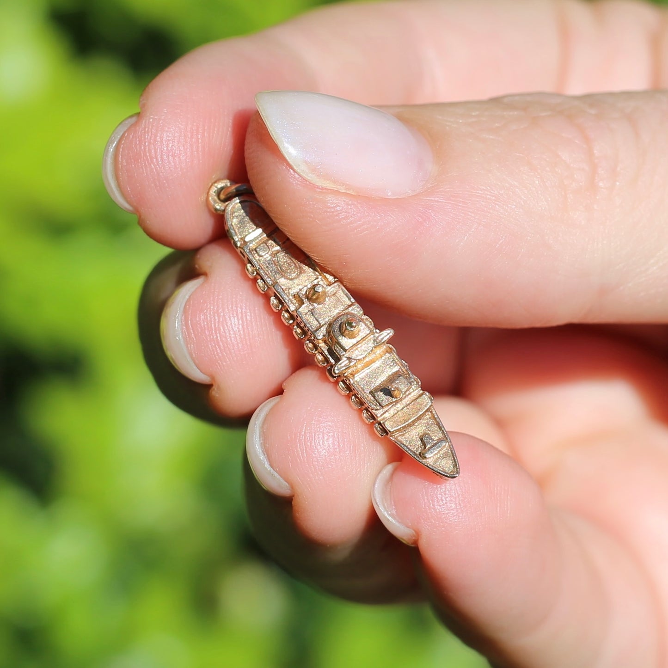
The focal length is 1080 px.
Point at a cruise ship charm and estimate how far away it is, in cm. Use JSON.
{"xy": [334, 330], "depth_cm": 8.7}
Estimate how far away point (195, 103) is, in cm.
9.2
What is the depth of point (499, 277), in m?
0.089
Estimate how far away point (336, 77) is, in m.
0.105
